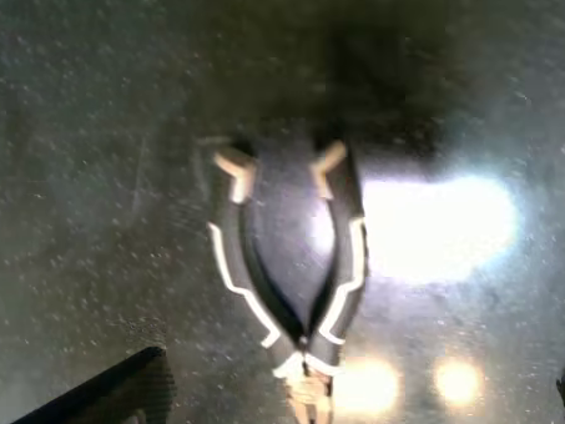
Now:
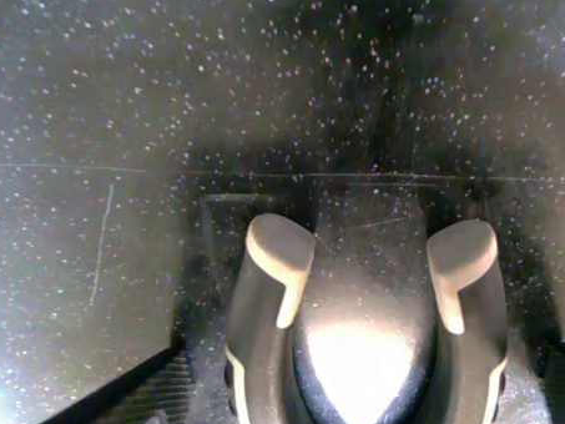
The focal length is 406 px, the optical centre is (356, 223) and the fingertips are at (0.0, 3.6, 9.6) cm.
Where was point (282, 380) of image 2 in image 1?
[241, 236]
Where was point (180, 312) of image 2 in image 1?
[184, 214]
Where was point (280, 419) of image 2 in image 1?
[240, 257]
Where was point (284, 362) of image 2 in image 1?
[242, 225]
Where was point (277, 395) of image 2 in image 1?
[238, 244]
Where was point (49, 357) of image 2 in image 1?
[111, 249]
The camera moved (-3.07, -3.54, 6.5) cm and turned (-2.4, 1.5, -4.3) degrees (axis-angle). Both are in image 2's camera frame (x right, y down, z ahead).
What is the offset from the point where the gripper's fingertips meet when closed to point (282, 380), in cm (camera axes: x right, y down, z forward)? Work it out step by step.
In image 1: (241, 236)
Lens distortion: small
Without the rotation = (241, 236) rotated by (2.4, -1.5, 4.3) degrees = (229, 210)
Disparity in y = 210 - 380 = -170 px
Pixels from centre = 210 - 223 = -13 px
Depth = (focal length * move down - pixels from centre * move ahead) / disparity = (406 * (-3.54) - (-13) * 6.5) / (-170) = (-1437.24 - (-84.5)) / (-170) = -1352.74 / (-170) = 8.0 cm
Right of the camera = (x - centre x) * depth / focal length = (282 - 356) * 8.0 / 406 = -1.5 cm
Down from the camera = (y - centre y) * depth / focal length = (380 - 223) * 8.0 / 406 = 3.1 cm
Offset = (right, down, depth) - fingertips = (-1.5, 3.1, 8.0) - (0.0, 3.6, 9.6) = (-1.5, -0.5, -1.6) cm
Would closing now pinch that exact spot? maybe
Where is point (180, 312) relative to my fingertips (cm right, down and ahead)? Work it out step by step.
In image 1: (184, 214)
Lens distortion: small
Without the rotation = (184, 214) rotated by (2.4, -1.5, 4.3) degrees = (173, 183)
Disparity in y = 183 - 312 = -129 px
Pixels from centre = 183 - 223 = -40 px
Depth = (focal length * move down - pixels from centre * move ahead) / disparity = (406 * (-3.54) - (-40) * 6.5) / (-129) = (-1437.24 - (-260)) / (-129) = -1177.24 / (-129) = 9.1 cm
Right of the camera = (x - centre x) * depth / focal length = (180 - 356) * 9.1 / 406 = -3.9 cm
Down from the camera = (y - centre y) * depth / focal length = (312 - 223) * 9.1 / 406 = 2.0 cm
Offset = (right, down, depth) - fingertips = (-3.9, 2.0, 9.1) - (0.0, 3.6, 9.6) = (-3.9, -1.6, -0.5) cm
Would closing now pinch that exact spot? maybe
